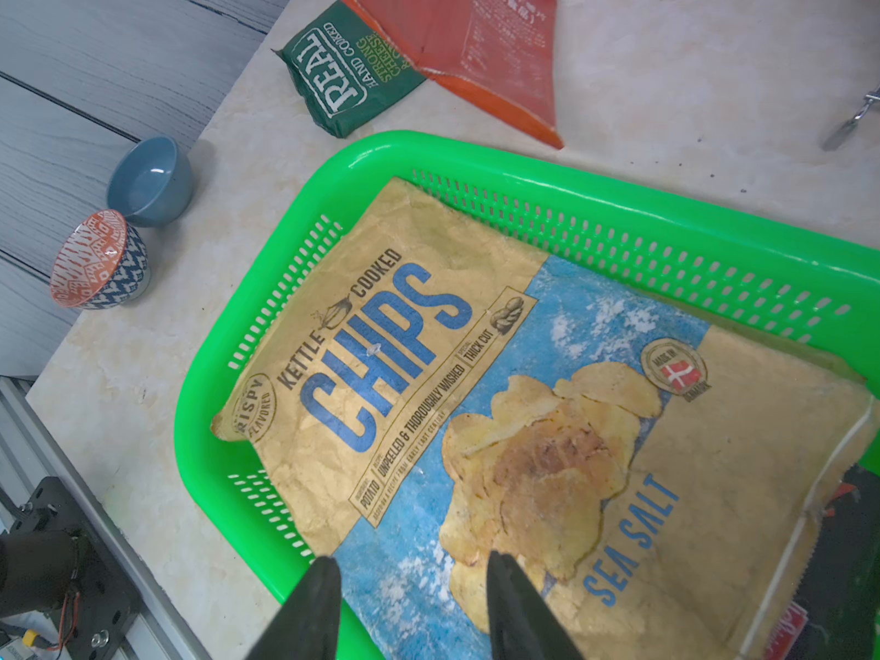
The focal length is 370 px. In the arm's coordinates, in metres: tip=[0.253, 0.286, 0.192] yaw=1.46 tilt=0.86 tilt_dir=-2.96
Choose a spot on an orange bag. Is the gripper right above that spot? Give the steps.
Orange bag: at (504, 70)
Going straight down, the gripper lands at: (476, 533)
Error right in the picture ≈ 0.034 m
Error up in the picture ≈ 0.319 m
Picture right, in the arm's axes = (cos(yaw), sin(yaw)) = (cos(1.46), sin(1.46)) = (0.111, 0.994)
Picture up, in the arm's axes = (-sin(yaw), cos(yaw)) = (-0.994, 0.111)
Move = error right × picture right + error up × picture up = 0.034 × (0.111, 0.994) + 0.319 × (-0.994, 0.111) = (-0.313, 0.069) m
Target = tip + move = (0.253, 0.286) + (-0.313, 0.069) = (-0.060, 0.355) m
Distance to move = √((-0.313)² + 0.069²) = 0.321 m
Lined up (within 0.02 m)? 0.321 ≥ 0.02, so no
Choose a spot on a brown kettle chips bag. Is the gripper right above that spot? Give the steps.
Brown kettle chips bag: at (471, 402)
Going straight down, the gripper lands at: (476, 533)
Error right in the picture ≈ 0.000 m
Error up in the picture ≈ 0.058 m
Picture right, in the arm's axes = (cos(yaw), sin(yaw)) = (cos(1.46), sin(1.46)) = (0.111, 0.994)
Picture up, in the arm's axes = (-sin(yaw), cos(yaw)) = (-0.994, 0.111)
Move = error right × picture right + error up × picture up = 0.000 × (0.111, 0.994) + 0.058 × (-0.994, 0.111) = (-0.058, 0.006) m
Target = tip + move = (0.253, 0.286) + (-0.058, 0.006) = (0.195, 0.292) m
Distance to move = √((-0.058)² + 0.006²) = 0.058 m
Lined up (within 0.02 m)? 0.058 ≥ 0.02, so no
